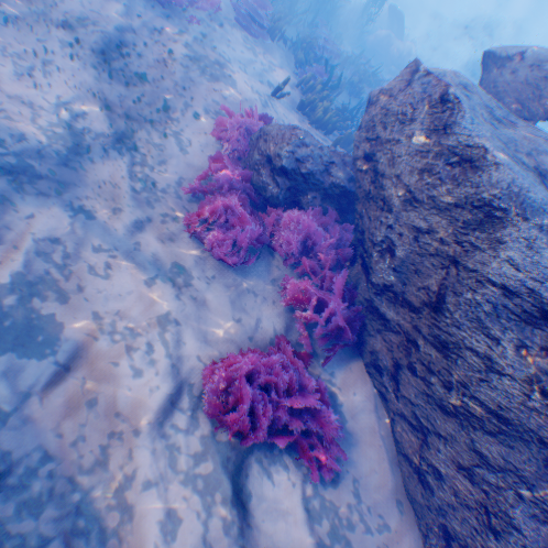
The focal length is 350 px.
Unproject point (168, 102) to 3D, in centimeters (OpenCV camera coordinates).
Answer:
(-220, -358, 717)

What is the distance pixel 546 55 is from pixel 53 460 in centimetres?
948

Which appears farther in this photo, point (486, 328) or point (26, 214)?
point (26, 214)

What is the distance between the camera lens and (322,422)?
14.8 ft

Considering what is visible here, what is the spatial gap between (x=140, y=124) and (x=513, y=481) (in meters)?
7.58

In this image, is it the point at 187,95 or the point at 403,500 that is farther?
the point at 187,95

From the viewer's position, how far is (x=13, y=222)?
4189 mm

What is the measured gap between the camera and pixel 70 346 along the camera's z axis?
150 inches

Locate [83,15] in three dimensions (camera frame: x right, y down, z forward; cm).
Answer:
(-407, -551, 720)

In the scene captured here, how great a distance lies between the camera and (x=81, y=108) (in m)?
5.92

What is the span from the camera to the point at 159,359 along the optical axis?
13.9 ft

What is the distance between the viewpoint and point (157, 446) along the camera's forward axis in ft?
12.1

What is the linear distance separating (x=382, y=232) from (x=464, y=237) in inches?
45.4

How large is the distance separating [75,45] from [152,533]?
8186 mm

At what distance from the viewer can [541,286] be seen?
3.74 m

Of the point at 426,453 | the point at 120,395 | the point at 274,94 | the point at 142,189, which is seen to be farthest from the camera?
the point at 274,94

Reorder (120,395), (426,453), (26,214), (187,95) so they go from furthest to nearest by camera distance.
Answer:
(187,95)
(426,453)
(26,214)
(120,395)

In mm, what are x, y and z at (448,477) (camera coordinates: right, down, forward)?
(2109, 2453, 4428)

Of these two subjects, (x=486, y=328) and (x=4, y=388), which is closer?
(x=4, y=388)

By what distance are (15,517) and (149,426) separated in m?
1.26

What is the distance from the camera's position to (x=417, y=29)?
44.4 metres

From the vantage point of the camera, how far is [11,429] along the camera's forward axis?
3.11 metres

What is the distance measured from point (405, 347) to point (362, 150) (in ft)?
11.0
